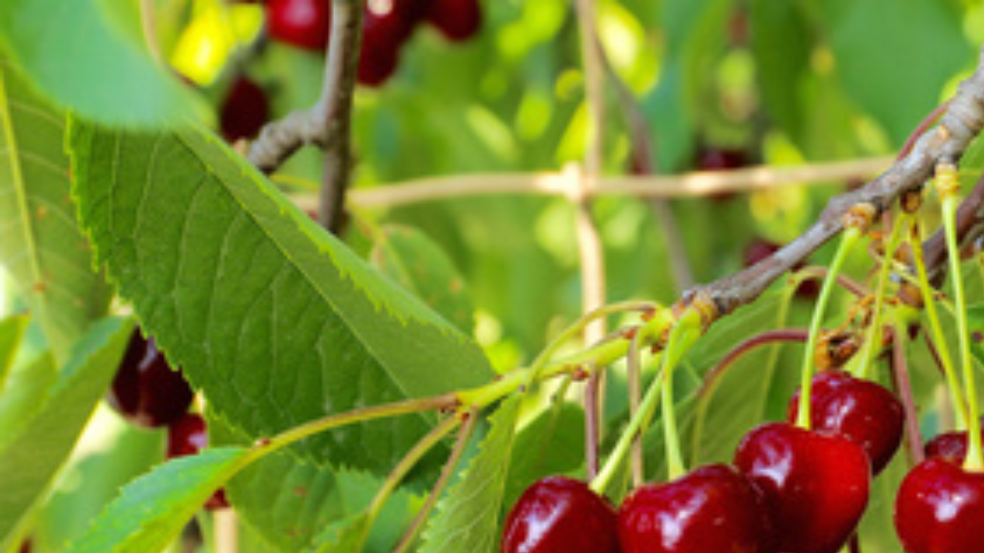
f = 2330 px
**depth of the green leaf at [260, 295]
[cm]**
36.0 centimetres

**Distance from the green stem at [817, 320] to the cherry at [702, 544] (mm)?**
42 millimetres

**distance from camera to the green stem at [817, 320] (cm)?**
33.7 centimetres

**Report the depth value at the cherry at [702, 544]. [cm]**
31.6 centimetres

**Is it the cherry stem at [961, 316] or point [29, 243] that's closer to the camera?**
The cherry stem at [961, 316]

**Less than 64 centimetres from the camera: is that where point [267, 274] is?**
Yes

